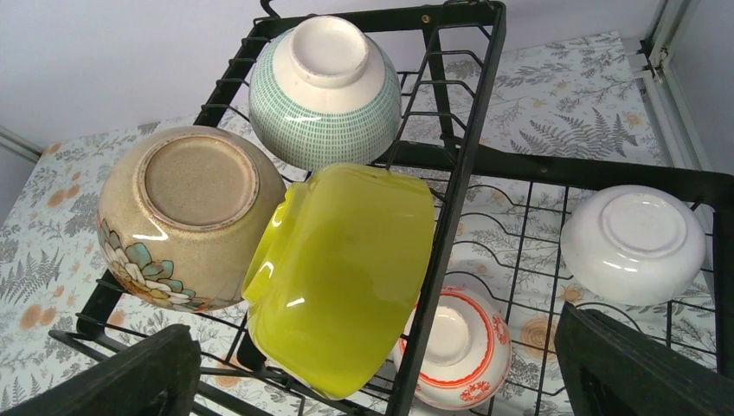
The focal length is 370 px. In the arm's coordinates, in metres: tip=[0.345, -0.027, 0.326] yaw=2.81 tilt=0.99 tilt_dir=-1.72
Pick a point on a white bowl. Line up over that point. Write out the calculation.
White bowl: pixel (633, 243)
Spot straight below the gripper: (424, 374)
Gap right in the image ≈ 0.154 m
Gap up in the image ≈ 0.112 m
Image right, in the arm's axes = (cos(yaw), sin(yaw)) = (cos(2.81), sin(2.81)) = (-0.946, 0.326)
Image up, in the arm's axes = (-sin(yaw), cos(yaw)) = (-0.326, -0.946)
Move = gap right × image right + gap up × image up = 0.154 × (-0.946, 0.326) + 0.112 × (-0.326, -0.946) = (-0.182, -0.056) m
Goal = tip + move = (0.345, -0.027) + (-0.182, -0.056) = (0.163, -0.083) m
Length of the move = √((-0.182)² + (-0.056)²) = 0.190 m
Lined up before moving (within 0.02 m)? 0.190 ≥ 0.02, so no
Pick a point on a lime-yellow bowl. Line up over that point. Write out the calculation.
Lime-yellow bowl: pixel (338, 270)
Spot straight below the gripper: (424, 374)
Gap right in the image ≈ -0.022 m
Gap up in the image ≈ 0.031 m
Image right, in the arm's axes = (cos(yaw), sin(yaw)) = (cos(2.81), sin(2.81)) = (-0.946, 0.326)
Image up, in the arm's axes = (-sin(yaw), cos(yaw)) = (-0.326, -0.946)
Move = gap right × image right + gap up × image up = -0.022 × (-0.946, 0.326) + 0.031 × (-0.326, -0.946) = (0.011, -0.036) m
Goal = tip + move = (0.345, -0.027) + (0.011, -0.036) = (0.356, -0.063) m
Length of the move = √(0.011² + (-0.036)²) = 0.038 m
Lined up before moving (within 0.02 m)? 0.038 ≥ 0.02, so no
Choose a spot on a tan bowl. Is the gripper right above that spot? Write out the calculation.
Tan bowl: pixel (192, 194)
Spot straight below the gripper: (424, 374)
Gap right in the image ≈ -0.107 m
Gap up in the image ≈ 0.084 m
Image right, in the arm's axes = (cos(yaw), sin(yaw)) = (cos(2.81), sin(2.81)) = (-0.946, 0.326)
Image up, in the arm's axes = (-sin(yaw), cos(yaw)) = (-0.326, -0.946)
Move = gap right × image right + gap up × image up = -0.107 × (-0.946, 0.326) + 0.084 × (-0.326, -0.946) = (0.074, -0.114) m
Goal = tip + move = (0.345, -0.027) + (0.074, -0.114) = (0.419, -0.141) m
Length of the move = √(0.074² + (-0.114)²) = 0.136 m
Lined up (within 0.02 m)? 0.136 ≥ 0.02, so no
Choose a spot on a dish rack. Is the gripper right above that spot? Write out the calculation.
Dish rack: pixel (460, 159)
Spot straight below the gripper: (424, 374)
Gap right in the image ≈ 0.027 m
Gap up in the image ≈ 0.098 m
Image right, in the arm's axes = (cos(yaw), sin(yaw)) = (cos(2.81), sin(2.81)) = (-0.946, 0.326)
Image up, in the arm's axes = (-sin(yaw), cos(yaw)) = (-0.326, -0.946)
Move = gap right × image right + gap up × image up = 0.027 × (-0.946, 0.326) + 0.098 × (-0.326, -0.946) = (-0.057, -0.084) m
Goal = tip + move = (0.345, -0.027) + (-0.057, -0.084) = (0.288, -0.111) m
Length of the move = √((-0.057)² + (-0.084)²) = 0.102 m
Lined up (within 0.02 m)? 0.102 ≥ 0.02, so no
